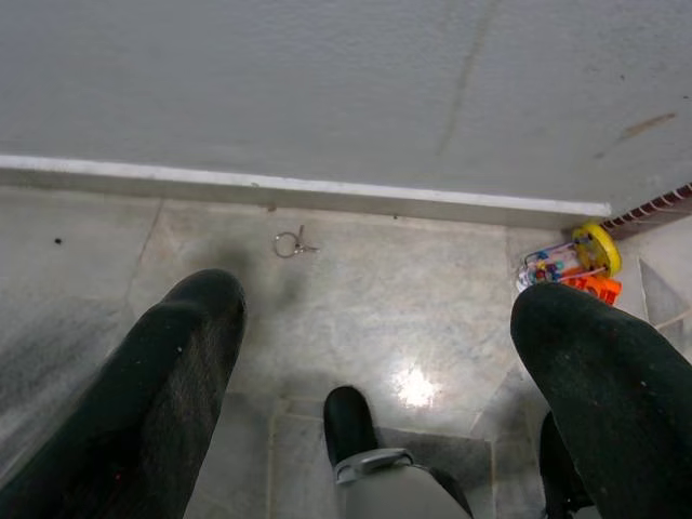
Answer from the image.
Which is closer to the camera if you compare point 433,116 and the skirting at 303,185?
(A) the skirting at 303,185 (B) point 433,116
(B) point 433,116
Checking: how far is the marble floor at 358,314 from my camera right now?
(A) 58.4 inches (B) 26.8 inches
(B) 26.8 inches
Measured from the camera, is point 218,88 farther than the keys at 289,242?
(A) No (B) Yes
(A) No
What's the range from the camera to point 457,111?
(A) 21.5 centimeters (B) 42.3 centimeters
(B) 42.3 centimeters
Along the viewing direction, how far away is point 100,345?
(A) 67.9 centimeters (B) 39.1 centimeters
(A) 67.9 centimeters
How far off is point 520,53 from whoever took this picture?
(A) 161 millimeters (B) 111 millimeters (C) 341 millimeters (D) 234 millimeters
(C) 341 millimeters
